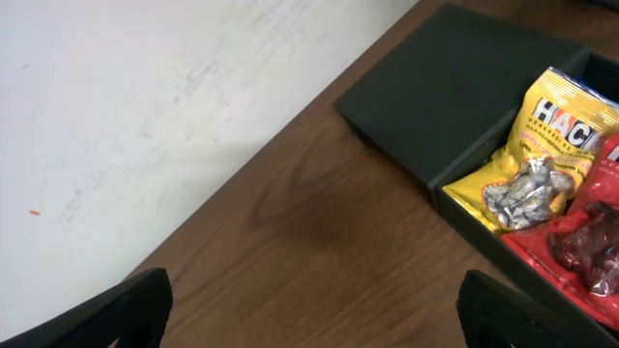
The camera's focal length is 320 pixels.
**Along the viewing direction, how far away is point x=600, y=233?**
about 241 millimetres

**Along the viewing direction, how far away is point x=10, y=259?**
about 438 millimetres

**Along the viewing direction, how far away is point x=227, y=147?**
about 524 millimetres

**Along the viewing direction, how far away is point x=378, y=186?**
about 414 millimetres

